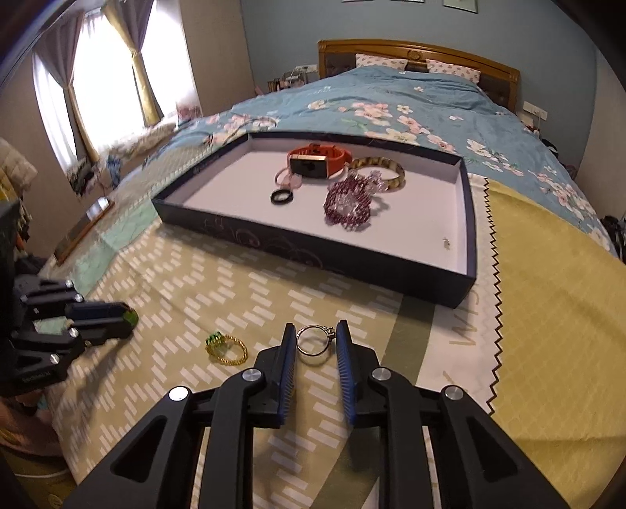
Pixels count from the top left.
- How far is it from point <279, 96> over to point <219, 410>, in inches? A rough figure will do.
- 55in
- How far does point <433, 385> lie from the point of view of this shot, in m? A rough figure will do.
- 0.11m
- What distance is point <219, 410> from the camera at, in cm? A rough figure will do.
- 6cm
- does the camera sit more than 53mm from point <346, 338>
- yes
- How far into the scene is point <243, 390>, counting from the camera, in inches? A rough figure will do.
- 3in
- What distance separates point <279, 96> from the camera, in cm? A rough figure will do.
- 105cm
